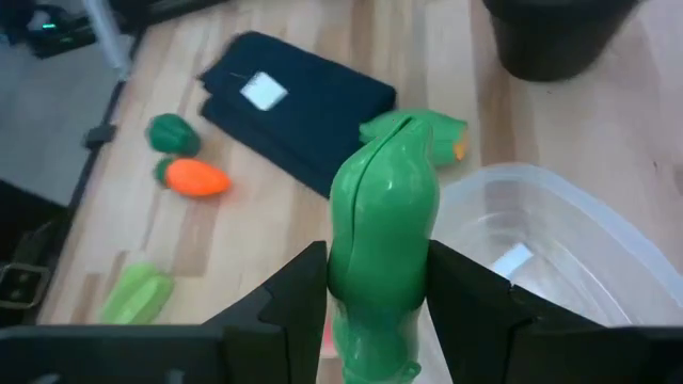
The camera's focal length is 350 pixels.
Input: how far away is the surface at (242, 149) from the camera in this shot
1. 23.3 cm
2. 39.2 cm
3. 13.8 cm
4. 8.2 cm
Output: 2
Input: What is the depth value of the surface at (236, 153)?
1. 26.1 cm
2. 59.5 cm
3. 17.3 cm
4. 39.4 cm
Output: 4
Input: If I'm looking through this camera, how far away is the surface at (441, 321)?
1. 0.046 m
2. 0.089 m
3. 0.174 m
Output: 2
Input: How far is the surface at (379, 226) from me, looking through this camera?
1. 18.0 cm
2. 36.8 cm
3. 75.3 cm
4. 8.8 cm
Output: 4
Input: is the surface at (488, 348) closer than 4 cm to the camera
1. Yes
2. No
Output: 2
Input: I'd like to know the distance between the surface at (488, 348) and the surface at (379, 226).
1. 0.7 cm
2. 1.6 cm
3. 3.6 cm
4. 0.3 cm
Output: 3
